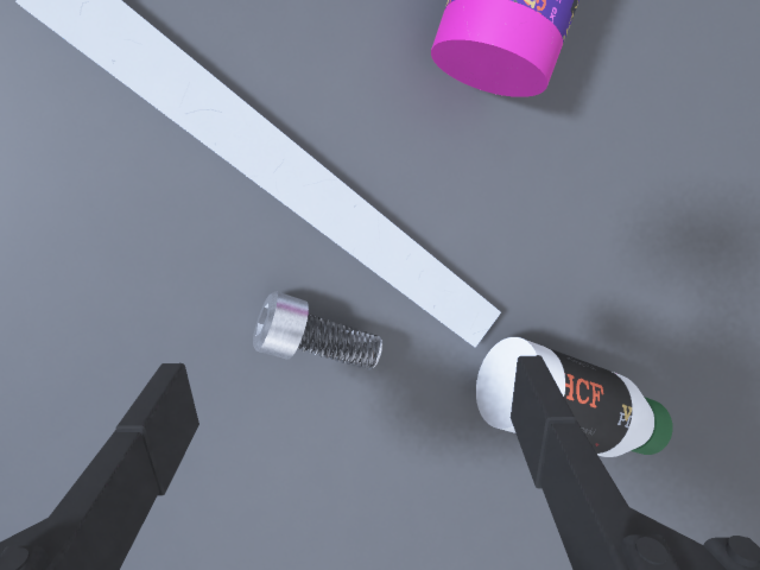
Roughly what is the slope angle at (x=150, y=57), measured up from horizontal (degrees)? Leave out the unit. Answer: 0
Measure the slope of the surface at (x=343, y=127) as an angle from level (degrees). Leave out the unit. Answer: 0
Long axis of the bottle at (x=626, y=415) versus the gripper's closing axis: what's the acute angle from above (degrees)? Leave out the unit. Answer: 25
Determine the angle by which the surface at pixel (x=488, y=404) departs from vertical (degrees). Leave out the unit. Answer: 0
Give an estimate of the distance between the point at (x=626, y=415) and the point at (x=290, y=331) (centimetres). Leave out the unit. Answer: 16
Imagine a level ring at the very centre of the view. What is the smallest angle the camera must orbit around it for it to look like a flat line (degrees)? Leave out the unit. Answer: 67
